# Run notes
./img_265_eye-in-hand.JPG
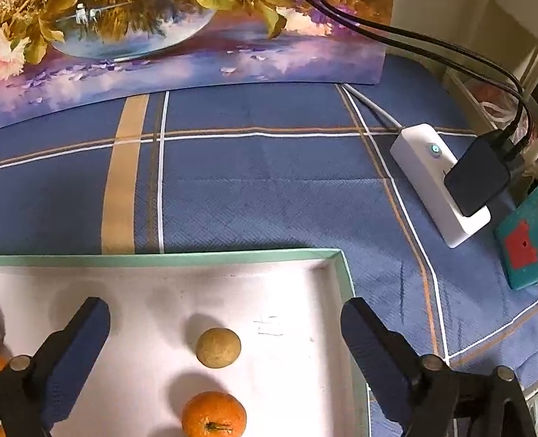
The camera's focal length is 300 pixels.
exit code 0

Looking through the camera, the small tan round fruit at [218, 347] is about 6.1 inches away.
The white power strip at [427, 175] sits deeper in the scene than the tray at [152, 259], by 2.6 inches.
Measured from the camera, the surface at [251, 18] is 9.6 inches away.
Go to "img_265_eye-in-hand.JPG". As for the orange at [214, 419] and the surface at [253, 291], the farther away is the surface at [253, 291].
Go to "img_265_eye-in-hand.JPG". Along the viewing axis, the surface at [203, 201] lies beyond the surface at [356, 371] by 2.4 inches.
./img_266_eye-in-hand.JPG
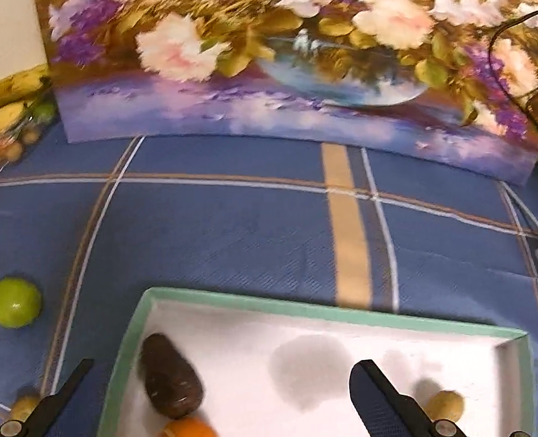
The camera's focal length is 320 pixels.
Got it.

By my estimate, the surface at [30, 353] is 6.6 inches from the camera.
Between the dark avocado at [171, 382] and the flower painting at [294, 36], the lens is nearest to the dark avocado.
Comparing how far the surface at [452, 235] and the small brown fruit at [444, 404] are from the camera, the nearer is the small brown fruit at [444, 404].
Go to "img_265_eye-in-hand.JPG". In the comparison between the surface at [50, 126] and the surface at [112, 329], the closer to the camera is the surface at [112, 329].
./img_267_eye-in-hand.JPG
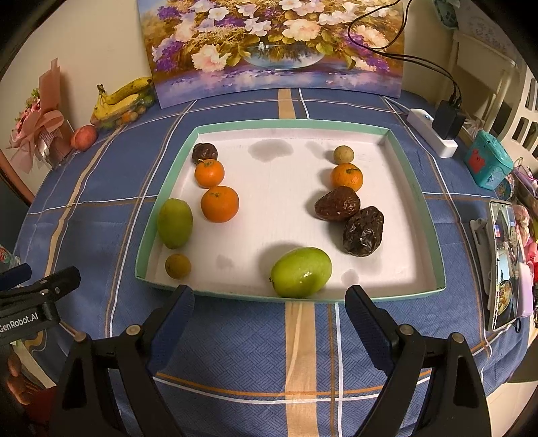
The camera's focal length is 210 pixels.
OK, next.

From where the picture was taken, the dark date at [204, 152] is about 9.2 inches away.
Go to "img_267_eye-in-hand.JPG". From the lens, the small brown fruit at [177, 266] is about 6.9 inches away.
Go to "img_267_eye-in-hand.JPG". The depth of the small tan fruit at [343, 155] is 8.9 inches.
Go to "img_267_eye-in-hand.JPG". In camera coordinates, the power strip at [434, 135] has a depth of 9.6 inches.
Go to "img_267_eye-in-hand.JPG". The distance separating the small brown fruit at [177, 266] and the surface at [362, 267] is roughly 6.8 inches.
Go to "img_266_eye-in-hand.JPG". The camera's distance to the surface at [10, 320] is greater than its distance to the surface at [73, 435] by 4.1 inches.
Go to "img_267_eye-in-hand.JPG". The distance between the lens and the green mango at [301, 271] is 5.8 inches.
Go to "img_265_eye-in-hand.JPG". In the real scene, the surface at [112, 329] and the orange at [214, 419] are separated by 3.6 inches, point to point.
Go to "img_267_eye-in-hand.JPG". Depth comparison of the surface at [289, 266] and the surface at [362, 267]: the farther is the surface at [362, 267].
